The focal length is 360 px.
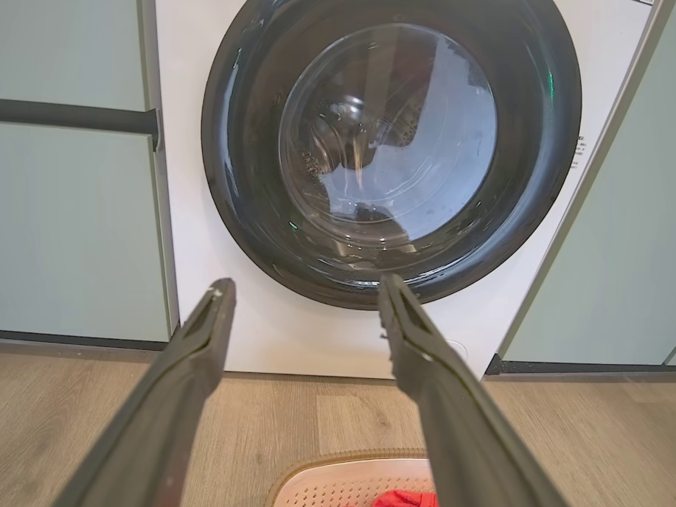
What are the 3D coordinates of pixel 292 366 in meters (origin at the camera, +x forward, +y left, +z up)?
(0.697, 0.088, -0.217)

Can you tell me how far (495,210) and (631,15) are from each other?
29.0 cm

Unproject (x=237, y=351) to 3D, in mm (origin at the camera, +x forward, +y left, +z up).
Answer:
(664, 187, -181)

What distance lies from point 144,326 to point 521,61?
705 millimetres

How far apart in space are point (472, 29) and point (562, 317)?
0.560 m

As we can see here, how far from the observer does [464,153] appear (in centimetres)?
51.3

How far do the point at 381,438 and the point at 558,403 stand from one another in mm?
425

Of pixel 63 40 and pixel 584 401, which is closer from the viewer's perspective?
pixel 63 40

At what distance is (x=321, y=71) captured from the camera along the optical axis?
1.431 feet

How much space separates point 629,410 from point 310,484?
772 millimetres

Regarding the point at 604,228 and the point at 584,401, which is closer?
the point at 604,228

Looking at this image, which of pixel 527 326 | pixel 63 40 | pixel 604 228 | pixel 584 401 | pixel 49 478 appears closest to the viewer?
pixel 63 40

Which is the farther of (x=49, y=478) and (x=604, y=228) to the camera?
(x=604, y=228)

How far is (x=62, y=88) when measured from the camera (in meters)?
0.415

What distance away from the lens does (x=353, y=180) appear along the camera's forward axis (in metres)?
0.531

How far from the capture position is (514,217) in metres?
0.528

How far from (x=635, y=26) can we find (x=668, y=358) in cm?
75.2

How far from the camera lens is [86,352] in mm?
713

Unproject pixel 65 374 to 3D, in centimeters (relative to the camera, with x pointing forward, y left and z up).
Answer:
(66.2, 52.5, -23.5)

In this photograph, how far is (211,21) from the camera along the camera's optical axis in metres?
0.391

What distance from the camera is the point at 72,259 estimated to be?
547mm

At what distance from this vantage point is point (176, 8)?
381 millimetres

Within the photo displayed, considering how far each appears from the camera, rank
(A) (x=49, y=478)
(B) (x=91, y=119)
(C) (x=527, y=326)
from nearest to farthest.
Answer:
(B) (x=91, y=119) → (A) (x=49, y=478) → (C) (x=527, y=326)
